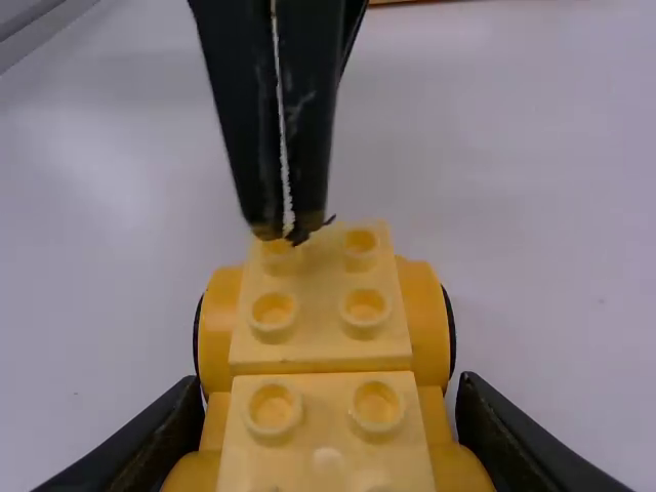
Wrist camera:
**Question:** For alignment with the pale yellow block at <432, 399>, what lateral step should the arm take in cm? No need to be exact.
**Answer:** Right: 2 centimetres

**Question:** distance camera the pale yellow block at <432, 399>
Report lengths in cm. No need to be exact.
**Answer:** ~8 centimetres

